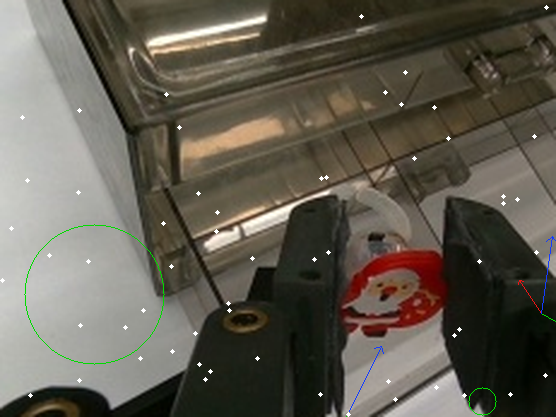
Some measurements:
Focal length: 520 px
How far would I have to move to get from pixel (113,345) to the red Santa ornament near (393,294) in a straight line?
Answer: 11.7 centimeters
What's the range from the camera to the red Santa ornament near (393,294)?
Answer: 10.6 centimeters
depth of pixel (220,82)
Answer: 11.3 centimeters
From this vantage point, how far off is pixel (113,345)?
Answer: 18.7 centimeters
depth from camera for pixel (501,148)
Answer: 24.2 centimeters
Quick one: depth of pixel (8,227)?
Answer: 20.2 centimeters
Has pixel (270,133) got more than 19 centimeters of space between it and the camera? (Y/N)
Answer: N
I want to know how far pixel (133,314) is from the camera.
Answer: 19.2 centimeters
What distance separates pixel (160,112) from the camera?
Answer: 10.8 centimeters
